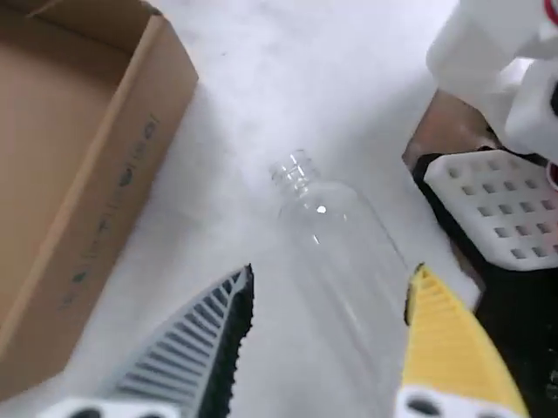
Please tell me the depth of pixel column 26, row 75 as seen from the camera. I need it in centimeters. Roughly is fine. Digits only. 20
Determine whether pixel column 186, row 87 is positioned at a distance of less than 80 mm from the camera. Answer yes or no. no
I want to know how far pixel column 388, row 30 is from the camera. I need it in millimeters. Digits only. 201
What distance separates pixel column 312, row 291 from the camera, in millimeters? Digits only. 188
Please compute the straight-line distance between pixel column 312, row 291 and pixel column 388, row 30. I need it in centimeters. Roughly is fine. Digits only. 14
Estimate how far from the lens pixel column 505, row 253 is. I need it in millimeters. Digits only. 170
